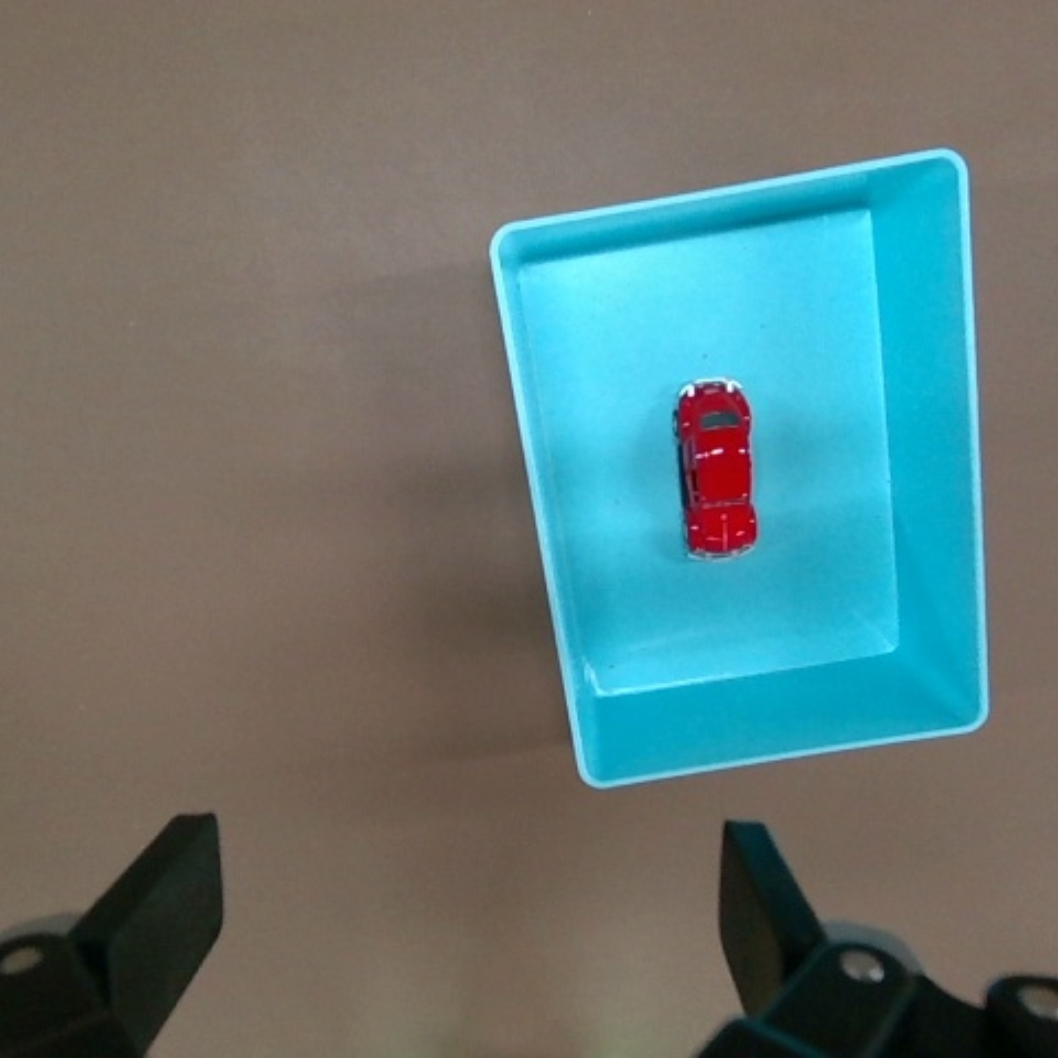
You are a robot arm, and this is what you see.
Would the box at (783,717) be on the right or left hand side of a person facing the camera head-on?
left
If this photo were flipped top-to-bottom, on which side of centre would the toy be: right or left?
right
